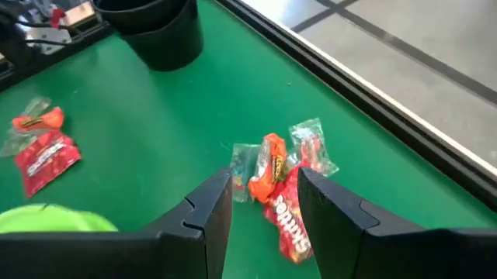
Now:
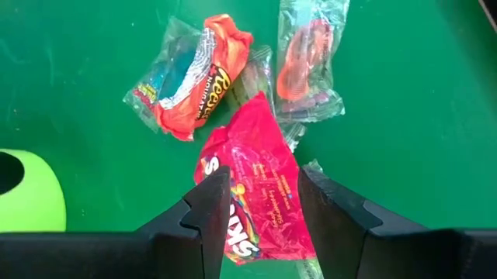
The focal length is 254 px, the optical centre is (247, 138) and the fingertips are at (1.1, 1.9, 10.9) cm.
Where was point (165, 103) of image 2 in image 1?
[253, 179]
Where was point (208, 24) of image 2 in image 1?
[266, 138]
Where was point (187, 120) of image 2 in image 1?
[267, 185]
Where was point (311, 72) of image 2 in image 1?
[317, 155]
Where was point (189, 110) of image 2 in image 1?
[267, 179]
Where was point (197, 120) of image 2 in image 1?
[272, 184]
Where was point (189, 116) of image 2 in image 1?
[268, 183]
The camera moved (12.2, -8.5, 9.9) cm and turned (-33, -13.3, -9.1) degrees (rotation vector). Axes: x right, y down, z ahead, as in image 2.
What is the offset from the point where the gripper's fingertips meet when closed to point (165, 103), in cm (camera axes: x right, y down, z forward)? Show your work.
Same point in image 1: (253, 179)
Lens distortion: small
Corrected for the turn = (253, 179) rotated by (33, 13.3, 9.1) degrees = (323, 30)
Shift in x = 323 - 165 = 158 px
Pixels from centre = 323 - 247 = 76 px
Depth = (focal length * move right - pixels from centre * move ahead) / shift = (254 * 12.2 - 76 * 9.9) / 158 = (3098.8 - 752.4) / 158 = 2346.4 / 158 = 14.9 cm
Right of the camera = (x - centre x) * depth / focal length = (165 - 247) * 14.9 / 254 = -4.8 cm
Down from the camera = (y - centre y) * depth / focal length = (103 - 138) * 14.9 / 254 = -2.1 cm
Offset = (right, down, depth) - fingertips = (-4.8, -2.1, 14.9) - (1.1, 1.9, 10.9) = (-5.9, -4.0, 4.0) cm
Is that point where the fingertips would close? no
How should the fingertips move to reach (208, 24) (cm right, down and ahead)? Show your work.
Same point in image 1: (266, 138)
Lens distortion: small
Corrected for the turn = (266, 138) rotated by (33, 13.3, 9.1) degrees = (353, -22)
Shift in x = 353 - 208 = 145 px
Pixels from centre = 353 - 247 = 106 px
Depth = (focal length * move right - pixels from centre * move ahead) / shift = (254 * 12.2 - 106 * 9.9) / 145 = (3098.8 - 1049.4) / 145 = 2049.4 / 145 = 14.1 cm
Right of the camera = (x - centre x) * depth / focal length = (208 - 247) * 14.1 / 254 = -2.2 cm
Down from the camera = (y - centre y) * depth / focal length = (24 - 138) * 14.1 / 254 = -6.3 cm
Offset = (right, down, depth) - fingertips = (-2.2, -6.3, 14.1) - (1.1, 1.9, 10.9) = (-3.3, -8.2, 3.2) cm
Is that point where the fingertips would close? no
